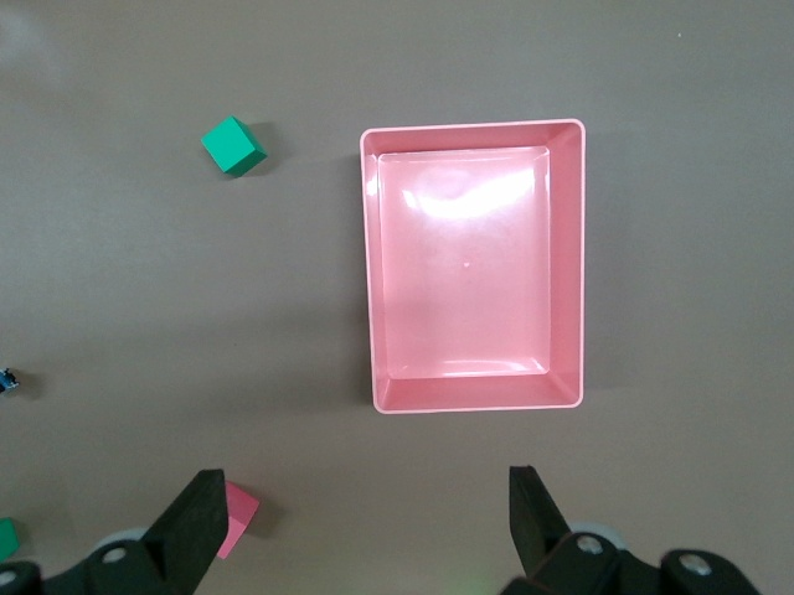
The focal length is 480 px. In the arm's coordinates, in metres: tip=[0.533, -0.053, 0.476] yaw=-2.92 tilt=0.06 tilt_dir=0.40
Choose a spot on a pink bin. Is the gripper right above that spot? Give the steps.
Pink bin: pixel (474, 403)
Going straight down, the gripper lands at: (409, 298)
Error right in the image: about 0.079 m
Error up in the image: about -0.118 m
Image right, in the arm's axes = (cos(yaw), sin(yaw)) = (cos(-2.92), sin(-2.92)) = (-0.976, -0.220)
Image up, in the arm's axes = (-sin(yaw), cos(yaw)) = (0.220, -0.976)
Move = error right * image right + error up * image up = 0.079 * (-0.976, -0.220) + (-0.118) * (0.220, -0.976) = (-0.103, 0.098) m
New position = tip + move = (0.533, -0.053) + (-0.103, 0.098) = (0.430, 0.045) m
Distance to move = sqrt((-0.103)^2 + 0.098^2) = 0.142 m
Lined up (within 0.02 m)? 0.142 >= 0.02, so no
